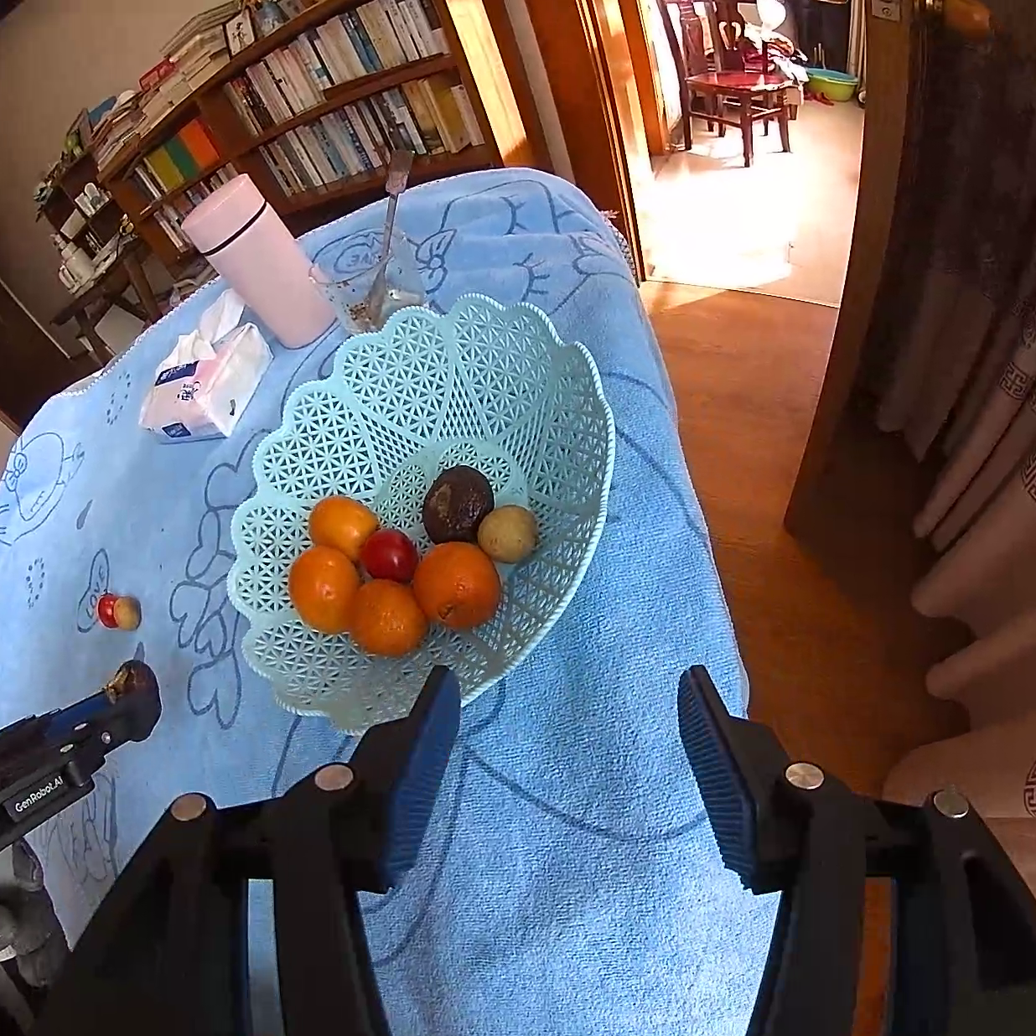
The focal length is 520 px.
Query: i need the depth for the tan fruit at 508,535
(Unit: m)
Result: 0.216 meters
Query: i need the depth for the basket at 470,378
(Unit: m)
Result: 0.262 meters
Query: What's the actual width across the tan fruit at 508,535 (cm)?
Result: 2.6 centimeters
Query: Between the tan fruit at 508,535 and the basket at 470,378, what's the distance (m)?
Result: 0.100 meters
